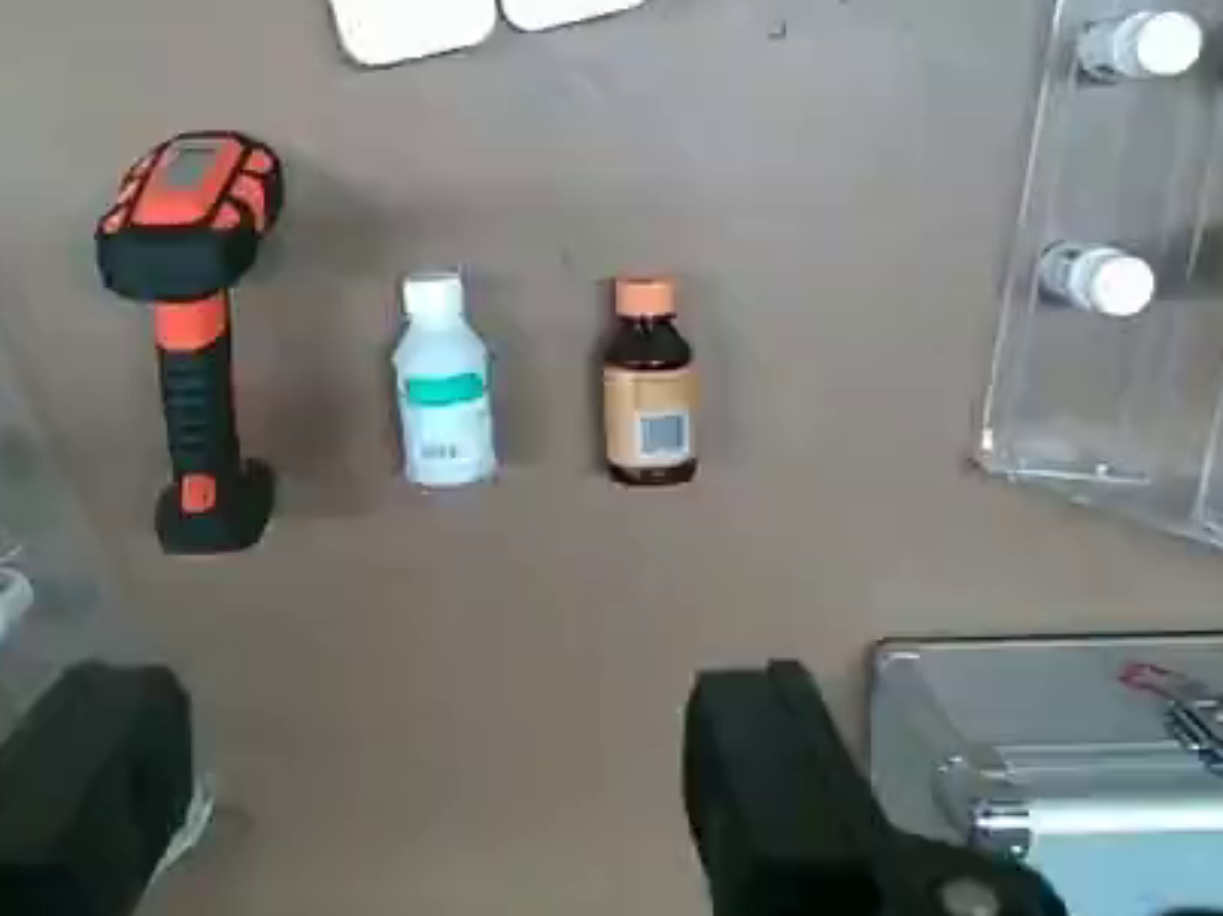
Give me the range from the camera to the barcode scanner at (195, 329). (in inches) Roughly is fine. Digits only.
Answer:
20
Edge to edge, how wide is the brown medicine bottle at (647, 383) in inches? Roughly is fine. Digits only.
Answer:
2
camera to the white medicine bottle at (438, 383) distance pls
(in inches) Roughly is fine. Digits only.
Answer:
22
Along its longest axis, how long is the brown medicine bottle at (647, 383) in inches? Roughly is fine. Digits only.
Answer:
4
I want to know how far the brown medicine bottle at (647, 383) is from the barcode scanner at (195, 329). (in inches) Roughly is fine. Digits only.
Answer:
8
